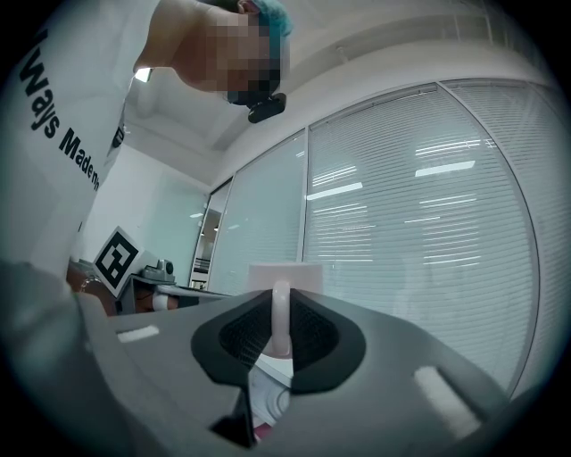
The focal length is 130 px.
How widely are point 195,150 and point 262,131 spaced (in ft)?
5.11

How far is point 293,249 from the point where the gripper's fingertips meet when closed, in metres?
0.61

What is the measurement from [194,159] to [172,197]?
2.854 feet

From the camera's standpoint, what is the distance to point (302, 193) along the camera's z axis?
0.80 m

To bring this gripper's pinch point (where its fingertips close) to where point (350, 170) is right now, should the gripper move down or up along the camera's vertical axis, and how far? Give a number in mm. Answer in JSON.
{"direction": "up", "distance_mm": 351}

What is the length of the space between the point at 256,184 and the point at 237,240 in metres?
0.53

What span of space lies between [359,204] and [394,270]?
1.033 ft

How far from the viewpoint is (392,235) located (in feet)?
1.46

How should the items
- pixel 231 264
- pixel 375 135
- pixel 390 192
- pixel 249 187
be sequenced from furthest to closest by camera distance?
pixel 249 187
pixel 231 264
pixel 375 135
pixel 390 192

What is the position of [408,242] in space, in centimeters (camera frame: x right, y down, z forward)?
(45.3, 5.7, 39.6)

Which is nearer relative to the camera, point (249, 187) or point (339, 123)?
point (339, 123)

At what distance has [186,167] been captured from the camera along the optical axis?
1978 mm

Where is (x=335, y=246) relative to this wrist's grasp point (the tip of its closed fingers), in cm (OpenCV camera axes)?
(23.0, 3.7, 47.9)

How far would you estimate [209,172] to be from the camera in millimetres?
2276

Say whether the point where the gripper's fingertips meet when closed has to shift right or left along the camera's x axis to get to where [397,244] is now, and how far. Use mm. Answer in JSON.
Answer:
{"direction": "right", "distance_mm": 428}

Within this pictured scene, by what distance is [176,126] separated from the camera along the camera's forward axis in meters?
1.80

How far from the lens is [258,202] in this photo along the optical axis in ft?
3.53

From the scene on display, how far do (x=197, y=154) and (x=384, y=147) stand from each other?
9.420 ft

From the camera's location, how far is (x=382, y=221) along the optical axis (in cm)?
48.3

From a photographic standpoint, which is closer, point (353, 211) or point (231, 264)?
point (353, 211)

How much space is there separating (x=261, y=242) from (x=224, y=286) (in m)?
0.57

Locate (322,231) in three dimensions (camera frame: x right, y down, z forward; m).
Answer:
(0.181, 0.024, 0.649)

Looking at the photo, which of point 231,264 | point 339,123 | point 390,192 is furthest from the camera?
point 231,264

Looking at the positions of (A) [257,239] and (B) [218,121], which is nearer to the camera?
(A) [257,239]

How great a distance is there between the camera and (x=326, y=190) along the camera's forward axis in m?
0.70

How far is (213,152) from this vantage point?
234.7cm

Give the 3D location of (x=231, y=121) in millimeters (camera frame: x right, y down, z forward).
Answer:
(-932, -1805, 1876)
